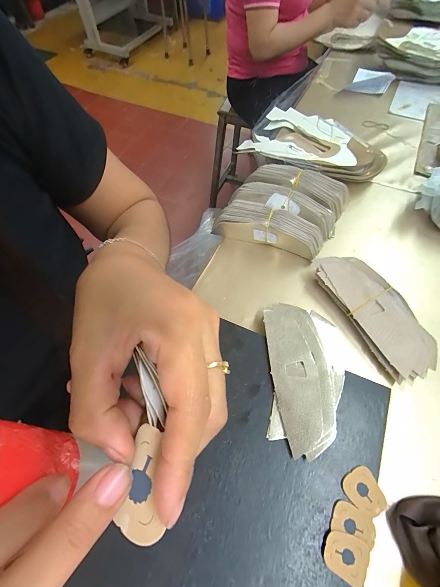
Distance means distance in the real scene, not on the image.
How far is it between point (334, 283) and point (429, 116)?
1.874 ft

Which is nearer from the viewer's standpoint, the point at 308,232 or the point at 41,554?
the point at 41,554

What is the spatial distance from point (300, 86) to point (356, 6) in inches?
8.65

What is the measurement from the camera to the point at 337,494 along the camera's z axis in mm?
259

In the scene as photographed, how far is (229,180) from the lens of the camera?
1.434 m

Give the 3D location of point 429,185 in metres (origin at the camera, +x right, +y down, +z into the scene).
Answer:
(0.334, -0.171, 0.412)

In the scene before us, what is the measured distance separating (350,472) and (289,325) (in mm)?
165

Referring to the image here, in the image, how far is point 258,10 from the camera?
0.683 metres

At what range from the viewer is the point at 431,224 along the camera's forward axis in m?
0.441

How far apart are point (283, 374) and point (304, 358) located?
3.2 cm

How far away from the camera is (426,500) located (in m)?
0.270

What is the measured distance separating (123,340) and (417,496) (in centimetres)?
35.5

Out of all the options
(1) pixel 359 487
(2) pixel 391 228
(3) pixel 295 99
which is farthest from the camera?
(3) pixel 295 99

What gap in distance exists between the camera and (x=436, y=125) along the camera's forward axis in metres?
0.587

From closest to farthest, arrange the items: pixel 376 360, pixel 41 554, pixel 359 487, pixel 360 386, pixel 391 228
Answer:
pixel 41 554 → pixel 359 487 → pixel 360 386 → pixel 376 360 → pixel 391 228

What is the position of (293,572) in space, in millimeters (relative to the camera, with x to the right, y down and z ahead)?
(66, 251, 234)

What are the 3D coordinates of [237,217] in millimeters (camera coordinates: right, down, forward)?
(27, -119, 408)

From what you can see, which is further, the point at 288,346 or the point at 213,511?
the point at 288,346

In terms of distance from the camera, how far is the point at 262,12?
68.2 cm

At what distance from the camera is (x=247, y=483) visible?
0.265 metres

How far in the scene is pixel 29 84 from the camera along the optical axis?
6.97 inches

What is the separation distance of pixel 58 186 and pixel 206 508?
329 millimetres
